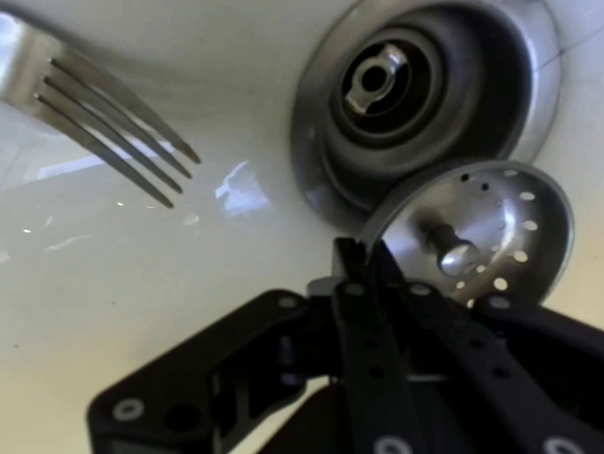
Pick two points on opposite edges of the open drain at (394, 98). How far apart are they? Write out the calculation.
True size ~ 10.6 cm
Opposite edges: (289, 141), (557, 32)
Size in pixels = sqrt((557 - 289)**2 + (141 - 32)**2) = 289 px
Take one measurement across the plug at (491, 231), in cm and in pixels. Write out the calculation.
True size ~ 7.4 cm
Opposite edges: (362, 233), (572, 231)
Size in pixels = sqrt((572 - 362)**2 + (233 - 231)**2) = 210 px
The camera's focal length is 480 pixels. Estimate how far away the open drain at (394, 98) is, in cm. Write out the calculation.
Distance from the camera = focal length * true size / size in pixels = 480 * 10.6 / 289 = 17.6 cm
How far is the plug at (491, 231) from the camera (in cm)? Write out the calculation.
Distance from the camera = focal length * true size / size in pixels = 480 * 7.4 / 210 = 16.9 cm
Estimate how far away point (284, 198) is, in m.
0.190
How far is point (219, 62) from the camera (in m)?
0.155
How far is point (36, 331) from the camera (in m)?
0.199
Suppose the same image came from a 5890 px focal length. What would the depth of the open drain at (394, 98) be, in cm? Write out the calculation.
Distance from the camera = focal length * true size / size in pixels = 5890 * 10.6 / 289 = 216.0 cm
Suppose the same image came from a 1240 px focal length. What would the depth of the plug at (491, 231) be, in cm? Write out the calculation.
Distance from the camera = focal length * true size / size in pixels = 1240 * 7.4 / 210 = 43.7 cm
